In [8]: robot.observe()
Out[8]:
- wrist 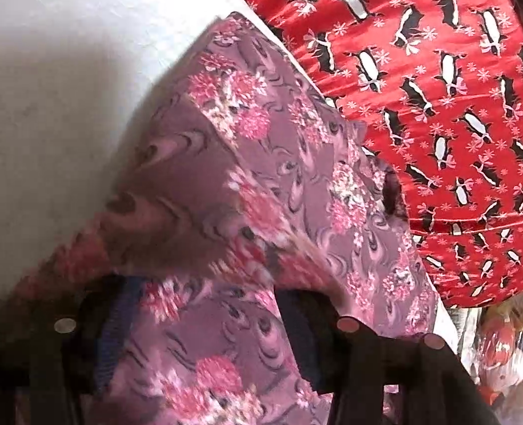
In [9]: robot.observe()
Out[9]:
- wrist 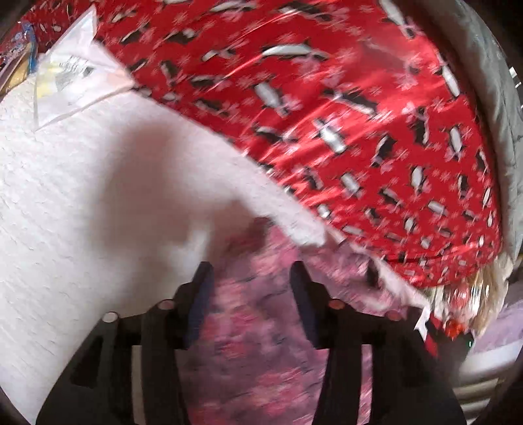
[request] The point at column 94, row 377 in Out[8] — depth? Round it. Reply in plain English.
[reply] The depth is 0.06 m.
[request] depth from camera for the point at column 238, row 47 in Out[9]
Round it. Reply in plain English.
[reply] It's 0.15 m away.
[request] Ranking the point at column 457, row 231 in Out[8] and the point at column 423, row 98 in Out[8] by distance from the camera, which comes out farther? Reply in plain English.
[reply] It would be the point at column 457, row 231 in Out[8].
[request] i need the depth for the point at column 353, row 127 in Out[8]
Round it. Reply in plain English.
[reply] I'd say 0.28 m.
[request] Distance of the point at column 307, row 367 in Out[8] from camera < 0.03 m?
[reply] no
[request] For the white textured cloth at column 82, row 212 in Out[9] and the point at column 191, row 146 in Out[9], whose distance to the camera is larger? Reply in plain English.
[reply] the point at column 191, row 146 in Out[9]
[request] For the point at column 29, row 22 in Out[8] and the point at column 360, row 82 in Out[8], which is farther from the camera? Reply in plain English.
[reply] Farther: the point at column 360, row 82 in Out[8]
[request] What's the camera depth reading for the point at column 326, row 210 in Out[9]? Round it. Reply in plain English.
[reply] Looks like 0.31 m.
